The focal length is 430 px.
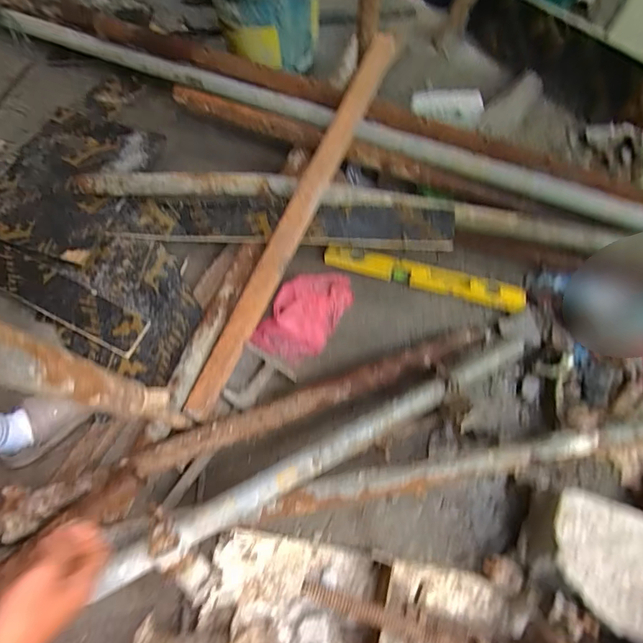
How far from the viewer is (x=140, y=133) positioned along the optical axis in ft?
3.823

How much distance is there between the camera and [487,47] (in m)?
1.296

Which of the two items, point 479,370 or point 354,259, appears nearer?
point 479,370

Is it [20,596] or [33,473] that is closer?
[20,596]

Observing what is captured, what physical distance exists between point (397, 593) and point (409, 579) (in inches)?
1.33

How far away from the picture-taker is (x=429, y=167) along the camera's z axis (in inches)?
40.38

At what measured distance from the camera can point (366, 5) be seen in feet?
3.051

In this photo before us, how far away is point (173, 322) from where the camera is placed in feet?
3.233

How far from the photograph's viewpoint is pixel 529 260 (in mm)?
1007

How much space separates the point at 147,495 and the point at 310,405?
383 mm

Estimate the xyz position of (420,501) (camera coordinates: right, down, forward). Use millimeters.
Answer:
(205, 370, 885)

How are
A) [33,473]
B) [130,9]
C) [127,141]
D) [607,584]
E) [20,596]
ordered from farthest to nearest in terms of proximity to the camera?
[130,9] → [127,141] → [33,473] → [607,584] → [20,596]

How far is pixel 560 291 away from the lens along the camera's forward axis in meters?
1.006

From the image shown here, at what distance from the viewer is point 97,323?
38.54 inches

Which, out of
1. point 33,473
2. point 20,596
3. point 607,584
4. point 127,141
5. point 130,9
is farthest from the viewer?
point 130,9

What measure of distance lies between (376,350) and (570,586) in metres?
0.560

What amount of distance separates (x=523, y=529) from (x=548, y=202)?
695 mm

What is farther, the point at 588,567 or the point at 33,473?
the point at 33,473

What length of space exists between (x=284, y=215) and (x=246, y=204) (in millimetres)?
141

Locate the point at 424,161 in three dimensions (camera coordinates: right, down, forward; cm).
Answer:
(24.2, -37.4, 102.0)

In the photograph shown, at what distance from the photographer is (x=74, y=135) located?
46.25 inches

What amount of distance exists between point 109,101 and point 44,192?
325mm

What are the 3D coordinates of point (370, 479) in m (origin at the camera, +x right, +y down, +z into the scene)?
(0.087, 0.278, 0.759)
